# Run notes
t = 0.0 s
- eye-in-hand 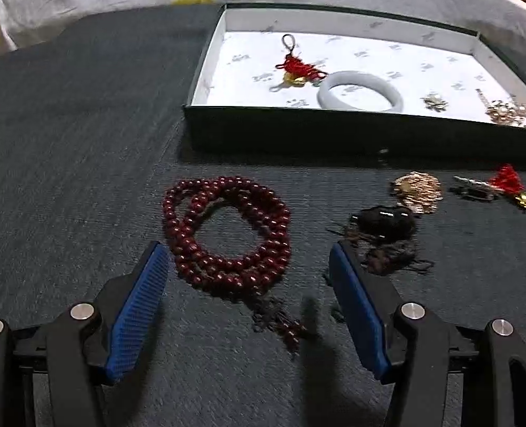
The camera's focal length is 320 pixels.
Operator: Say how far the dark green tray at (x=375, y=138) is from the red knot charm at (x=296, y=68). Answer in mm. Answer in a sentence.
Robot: Going straight from the dark green tray at (x=375, y=138) to the red knot charm at (x=296, y=68) covers 98 mm.
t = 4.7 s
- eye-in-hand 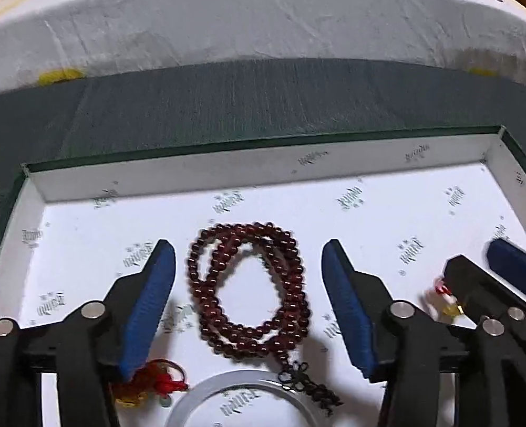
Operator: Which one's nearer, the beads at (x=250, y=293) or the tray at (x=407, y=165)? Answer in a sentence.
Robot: Between the beads at (x=250, y=293) and the tray at (x=407, y=165), the one that comes first in depth is the beads.
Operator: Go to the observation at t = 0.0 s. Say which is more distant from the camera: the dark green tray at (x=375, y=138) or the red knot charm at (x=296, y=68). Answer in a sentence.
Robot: Ranking the dark green tray at (x=375, y=138) and the red knot charm at (x=296, y=68) by depth, the farther comes out as the red knot charm.
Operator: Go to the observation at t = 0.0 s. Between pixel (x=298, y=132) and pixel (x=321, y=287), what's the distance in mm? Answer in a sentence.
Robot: Measured in 3D, the distance from pixel (x=298, y=132) to pixel (x=321, y=287) is 90 mm.
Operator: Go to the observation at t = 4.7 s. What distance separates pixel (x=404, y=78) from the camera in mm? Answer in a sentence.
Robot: Pixel (x=404, y=78) lies at roughly 302 mm from the camera.
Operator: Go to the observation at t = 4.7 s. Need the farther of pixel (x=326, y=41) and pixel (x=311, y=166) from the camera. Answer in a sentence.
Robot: Comparing pixel (x=311, y=166) and pixel (x=326, y=41), the more distant object is pixel (x=326, y=41).
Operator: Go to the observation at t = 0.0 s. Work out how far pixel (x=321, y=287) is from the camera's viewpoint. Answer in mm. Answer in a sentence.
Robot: Pixel (x=321, y=287) sits 149 mm from the camera.
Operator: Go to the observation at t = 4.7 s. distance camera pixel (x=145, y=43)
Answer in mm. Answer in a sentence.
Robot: The distance between the lens and pixel (x=145, y=43) is 307 mm.
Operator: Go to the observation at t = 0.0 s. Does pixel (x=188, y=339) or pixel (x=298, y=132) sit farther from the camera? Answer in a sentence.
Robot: Out of pixel (x=188, y=339) and pixel (x=298, y=132), the one further from the camera is pixel (x=298, y=132).
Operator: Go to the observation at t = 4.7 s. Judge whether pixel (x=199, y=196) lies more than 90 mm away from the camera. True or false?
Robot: true
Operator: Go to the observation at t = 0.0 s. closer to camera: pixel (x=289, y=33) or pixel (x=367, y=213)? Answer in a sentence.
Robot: Comparing pixel (x=289, y=33) with pixel (x=367, y=213), the nearer to the camera is pixel (x=367, y=213).
